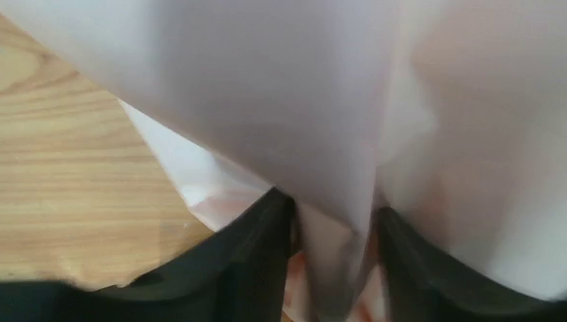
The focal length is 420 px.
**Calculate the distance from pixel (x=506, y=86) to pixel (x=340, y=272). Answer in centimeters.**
roughly 9.1 cm

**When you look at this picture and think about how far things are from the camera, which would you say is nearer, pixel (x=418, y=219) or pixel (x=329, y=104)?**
pixel (x=329, y=104)

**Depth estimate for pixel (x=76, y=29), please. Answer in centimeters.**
roughly 13.7 cm

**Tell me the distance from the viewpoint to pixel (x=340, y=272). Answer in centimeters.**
roughly 15.4 cm

